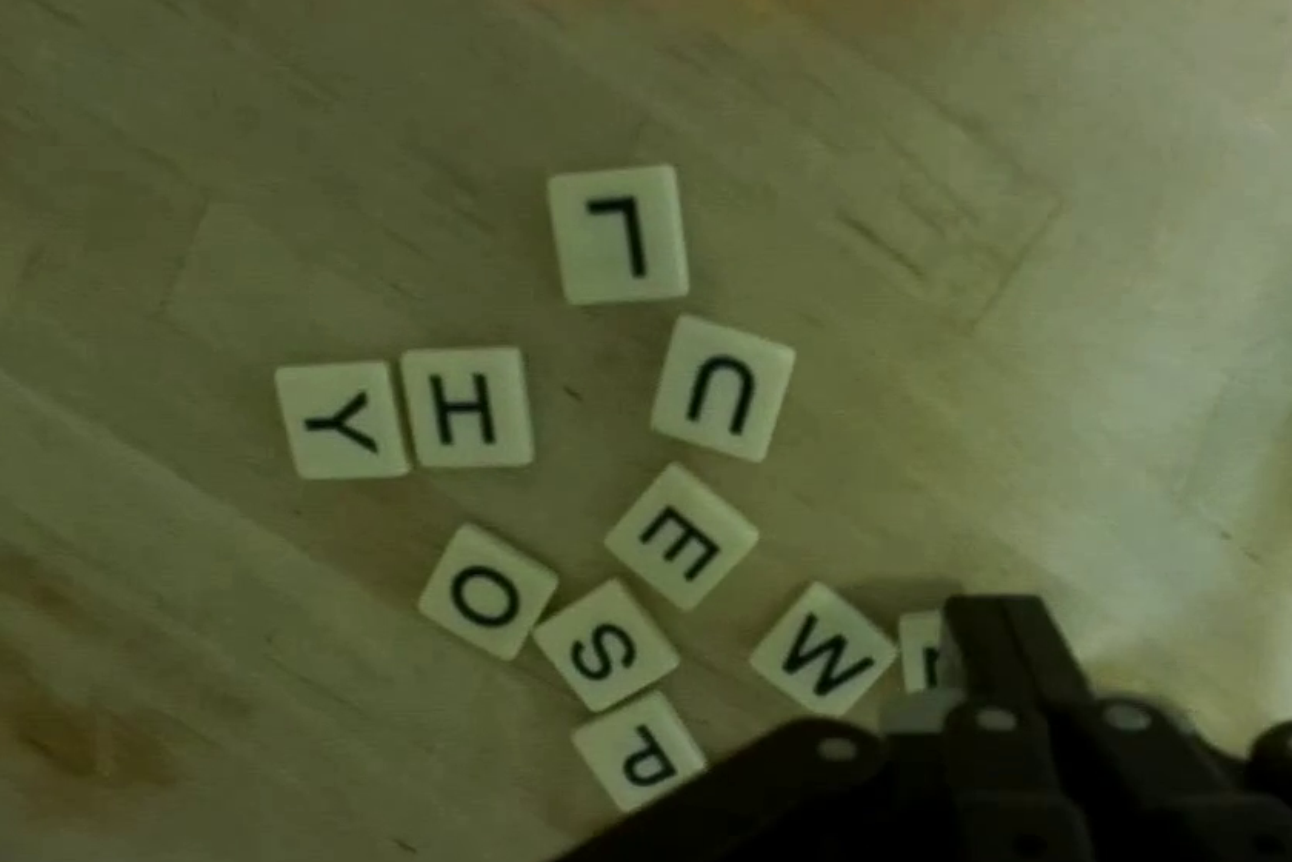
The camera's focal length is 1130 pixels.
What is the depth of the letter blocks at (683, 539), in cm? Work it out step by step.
Real size: about 1.9 cm
Edge pixels: (638, 499), (725, 576)
Size in pixels = sqrt((725 - 638)^2 + (576 - 499)^2) = 116 px
Depth = focal length * real size / size in pixels = 1130 * 1.9 / 116 = 18.5 cm
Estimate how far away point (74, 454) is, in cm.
19.2
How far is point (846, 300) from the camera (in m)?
0.169
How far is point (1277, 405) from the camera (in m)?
0.169
